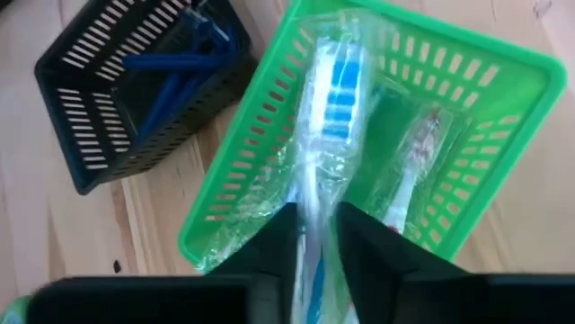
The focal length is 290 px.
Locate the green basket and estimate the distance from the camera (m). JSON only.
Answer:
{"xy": [503, 107], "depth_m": 0.119}

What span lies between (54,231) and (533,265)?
15.75 inches

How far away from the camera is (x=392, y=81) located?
163 millimetres

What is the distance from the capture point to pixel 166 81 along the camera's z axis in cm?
23.1

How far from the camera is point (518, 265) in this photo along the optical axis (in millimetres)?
152

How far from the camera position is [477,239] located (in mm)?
159

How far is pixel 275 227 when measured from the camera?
81 millimetres

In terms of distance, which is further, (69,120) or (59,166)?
(59,166)

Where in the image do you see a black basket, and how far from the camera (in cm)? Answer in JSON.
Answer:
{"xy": [62, 107], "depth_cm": 21.6}

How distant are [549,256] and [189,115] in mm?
220

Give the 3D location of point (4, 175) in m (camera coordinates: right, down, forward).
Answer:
(-0.337, 0.014, 0.339)

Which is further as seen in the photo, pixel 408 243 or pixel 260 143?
pixel 260 143

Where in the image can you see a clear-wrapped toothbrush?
(325, 135)

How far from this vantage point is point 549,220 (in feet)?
0.486

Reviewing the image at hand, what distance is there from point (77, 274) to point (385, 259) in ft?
1.075

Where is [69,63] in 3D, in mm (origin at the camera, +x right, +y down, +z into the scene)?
(-178, -79, 231)

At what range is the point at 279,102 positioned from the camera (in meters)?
0.166

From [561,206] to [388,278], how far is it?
14.4 cm

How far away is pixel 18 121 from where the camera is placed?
33.6 cm

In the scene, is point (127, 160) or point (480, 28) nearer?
point (480, 28)
